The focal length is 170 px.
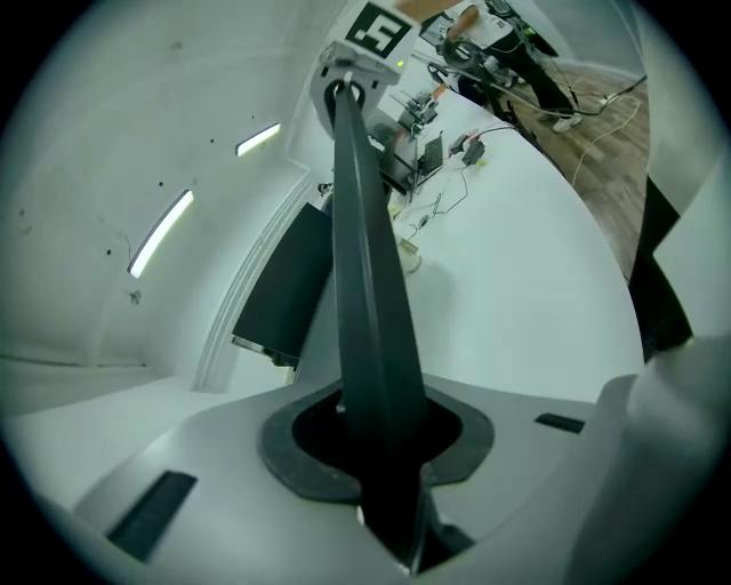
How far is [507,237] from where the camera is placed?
0.318 m

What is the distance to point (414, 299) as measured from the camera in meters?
0.530

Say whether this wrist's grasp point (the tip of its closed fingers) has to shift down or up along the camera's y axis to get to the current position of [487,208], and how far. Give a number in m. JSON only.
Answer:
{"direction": "up", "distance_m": 0.274}

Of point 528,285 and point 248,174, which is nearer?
point 528,285

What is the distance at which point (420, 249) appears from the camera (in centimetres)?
61.3

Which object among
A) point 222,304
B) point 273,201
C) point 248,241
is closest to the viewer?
point 222,304

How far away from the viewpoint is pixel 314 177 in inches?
154.74

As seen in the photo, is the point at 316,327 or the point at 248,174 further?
the point at 248,174

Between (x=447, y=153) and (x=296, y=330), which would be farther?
(x=447, y=153)

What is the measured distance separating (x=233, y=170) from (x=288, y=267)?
383.8cm

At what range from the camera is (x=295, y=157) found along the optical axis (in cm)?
355.5

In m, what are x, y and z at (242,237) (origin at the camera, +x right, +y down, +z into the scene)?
(-2.386, -0.972, 2.794)

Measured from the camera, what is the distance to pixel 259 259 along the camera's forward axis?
290.8 centimetres

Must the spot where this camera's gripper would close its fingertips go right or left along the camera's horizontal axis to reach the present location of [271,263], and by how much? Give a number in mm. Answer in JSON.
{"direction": "left", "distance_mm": 340}

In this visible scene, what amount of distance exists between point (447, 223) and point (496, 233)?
0.209 m

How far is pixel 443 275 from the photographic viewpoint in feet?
1.497

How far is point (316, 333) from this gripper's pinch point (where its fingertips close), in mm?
364

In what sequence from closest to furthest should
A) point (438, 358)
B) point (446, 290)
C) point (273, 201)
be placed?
1. point (438, 358)
2. point (446, 290)
3. point (273, 201)

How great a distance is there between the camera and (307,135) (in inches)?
119.59

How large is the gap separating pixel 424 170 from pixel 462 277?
756mm

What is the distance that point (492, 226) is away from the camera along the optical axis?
1.194ft

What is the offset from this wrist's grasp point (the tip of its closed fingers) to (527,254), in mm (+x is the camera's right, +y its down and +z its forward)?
(302, -120, 156)

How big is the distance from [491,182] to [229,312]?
3.462m

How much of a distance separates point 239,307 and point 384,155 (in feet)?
10.457

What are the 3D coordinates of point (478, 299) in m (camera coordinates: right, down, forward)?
(0.234, 0.025, 0.335)

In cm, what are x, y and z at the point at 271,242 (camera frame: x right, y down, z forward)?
(-190.8, -89.4, 308.1)

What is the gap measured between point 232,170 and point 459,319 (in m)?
4.320
